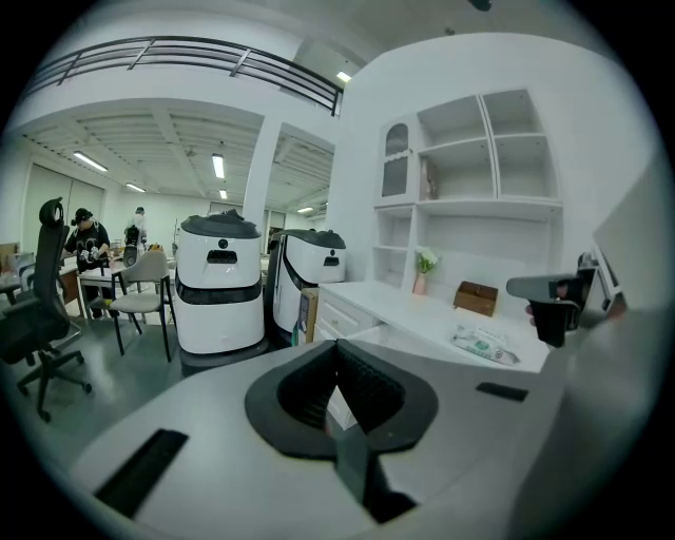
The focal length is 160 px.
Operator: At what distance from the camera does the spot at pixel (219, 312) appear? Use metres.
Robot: 0.774 metres.
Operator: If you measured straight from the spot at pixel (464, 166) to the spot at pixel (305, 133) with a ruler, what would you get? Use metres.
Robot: 1.813 metres.
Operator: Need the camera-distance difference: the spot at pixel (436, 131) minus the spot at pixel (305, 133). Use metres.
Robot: -0.824 metres.
